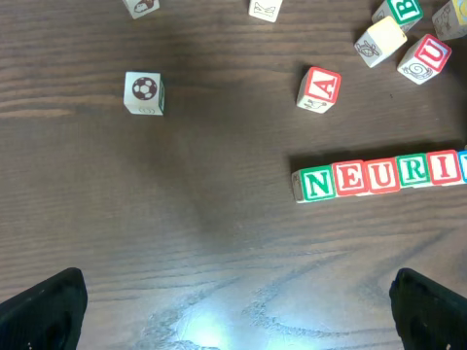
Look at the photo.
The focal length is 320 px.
[request] I need the approach-axis distance from the fingertips to the cube at pixel (x=383, y=38).
[reply] ~9.9 inches
[request] For the gripper to line up with the cube at pixel (x=383, y=38), what vertical move in the tool frame is needed?
[reply] up: 2.3 inches
[request] Looking at this frame, should the TCP go left to align with the cube at pixel (x=383, y=38)?
[reply] no
